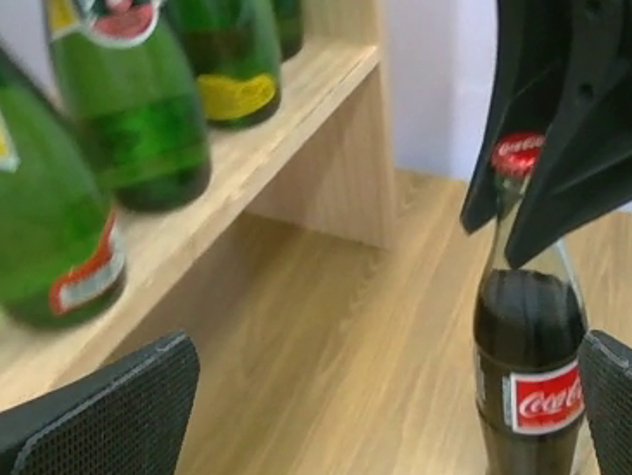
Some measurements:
Guess how far the spot at <59, 66> is from the lens. Report lengths in centimeters. Round it. 34
Guess how far the spot at <214, 246> is from the lens. Report lengths in centimeters. Round it. 70
Guess how far the spot at <287, 64> is from the lens. Report lengths in centimeters. Round it. 51
Guess how far the spot at <44, 458> is from the lens. Report lengths in centimeters. Round it. 9
Guess how far the spot at <515, 97> is from the lens. Report lengths in centimeters. Round it. 29
Guess how far the spot at <437, 144> is from the lens. Report lengths in centimeters. Round it. 78
What is the depth value of the spot at <406, 470>? Report lengths in centimeters. Round it. 49
How far does the spot at <287, 64> sit from the spot at <515, 97>? Report lengths in centimeters. Round it. 26
